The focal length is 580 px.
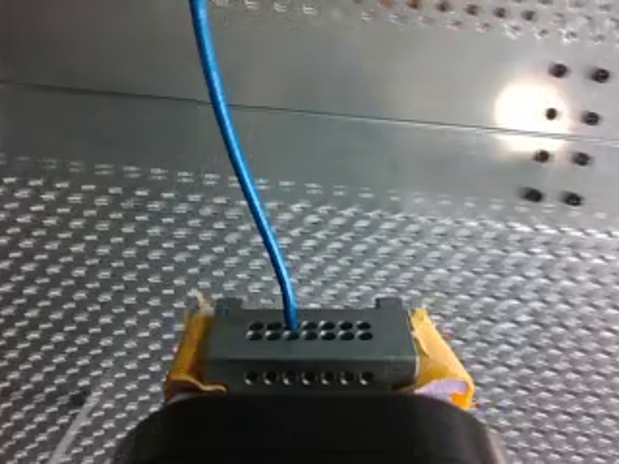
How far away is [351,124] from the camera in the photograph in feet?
1.415

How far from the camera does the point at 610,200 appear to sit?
0.449 metres

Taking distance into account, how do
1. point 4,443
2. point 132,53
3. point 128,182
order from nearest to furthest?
point 132,53 → point 128,182 → point 4,443

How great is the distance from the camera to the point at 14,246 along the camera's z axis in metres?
0.457

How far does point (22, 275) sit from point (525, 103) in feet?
1.338

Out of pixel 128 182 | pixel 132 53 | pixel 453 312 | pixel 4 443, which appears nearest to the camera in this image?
pixel 132 53

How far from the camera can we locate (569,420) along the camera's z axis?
0.502m

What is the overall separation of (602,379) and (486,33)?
11.79 inches

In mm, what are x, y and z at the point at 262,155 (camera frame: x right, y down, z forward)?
(-36, -57, 437)

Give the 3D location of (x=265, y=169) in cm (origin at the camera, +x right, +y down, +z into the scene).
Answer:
(-3.3, -4.7, 44.0)

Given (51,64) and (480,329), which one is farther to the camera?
(480,329)

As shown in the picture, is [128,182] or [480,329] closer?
[128,182]

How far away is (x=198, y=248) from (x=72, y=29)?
0.179m

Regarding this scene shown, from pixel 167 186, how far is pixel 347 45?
0.168 meters

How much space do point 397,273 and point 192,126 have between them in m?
0.195

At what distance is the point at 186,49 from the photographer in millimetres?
416

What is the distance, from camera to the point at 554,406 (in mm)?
498

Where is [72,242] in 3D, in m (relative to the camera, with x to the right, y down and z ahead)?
(-0.186, 0.008, 0.456)

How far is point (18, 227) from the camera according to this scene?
1.484ft

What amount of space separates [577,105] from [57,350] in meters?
0.451

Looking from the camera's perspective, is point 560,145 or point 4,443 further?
point 4,443

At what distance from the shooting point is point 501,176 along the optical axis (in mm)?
443

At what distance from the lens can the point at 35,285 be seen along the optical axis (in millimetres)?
466
